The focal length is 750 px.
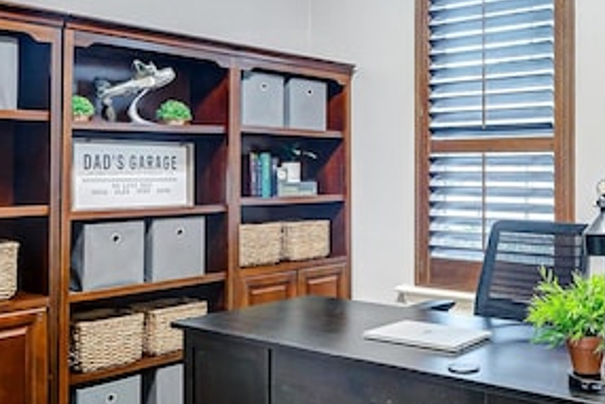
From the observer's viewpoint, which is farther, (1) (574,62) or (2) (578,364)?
(1) (574,62)

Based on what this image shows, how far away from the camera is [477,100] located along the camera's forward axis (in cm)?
366

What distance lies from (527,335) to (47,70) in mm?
2056

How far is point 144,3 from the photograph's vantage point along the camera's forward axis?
3.83 metres

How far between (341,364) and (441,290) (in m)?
1.78

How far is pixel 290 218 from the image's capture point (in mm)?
4320

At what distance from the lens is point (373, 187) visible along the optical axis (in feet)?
13.7

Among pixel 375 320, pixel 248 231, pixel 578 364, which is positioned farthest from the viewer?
pixel 248 231

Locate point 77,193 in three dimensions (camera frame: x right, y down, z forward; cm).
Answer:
(-87, -4, 324)

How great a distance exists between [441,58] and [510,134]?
593 millimetres

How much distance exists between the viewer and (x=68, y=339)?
3.18m

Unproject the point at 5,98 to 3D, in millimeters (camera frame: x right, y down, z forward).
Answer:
(-1062, -386, 3009)

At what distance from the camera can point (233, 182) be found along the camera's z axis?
3.65m

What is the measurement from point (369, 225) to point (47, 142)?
1.76 m

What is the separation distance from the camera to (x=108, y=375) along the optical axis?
3.32m

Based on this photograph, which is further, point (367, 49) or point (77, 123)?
point (367, 49)

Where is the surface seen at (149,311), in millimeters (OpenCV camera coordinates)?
(-630, 466, 3415)

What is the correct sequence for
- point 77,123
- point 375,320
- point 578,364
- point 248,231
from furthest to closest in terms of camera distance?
1. point 248,231
2. point 77,123
3. point 375,320
4. point 578,364

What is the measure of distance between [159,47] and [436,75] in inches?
54.2

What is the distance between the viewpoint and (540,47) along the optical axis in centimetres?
339

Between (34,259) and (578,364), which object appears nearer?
(578,364)

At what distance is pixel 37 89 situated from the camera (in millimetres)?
3135

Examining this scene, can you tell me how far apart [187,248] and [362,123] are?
4.11ft
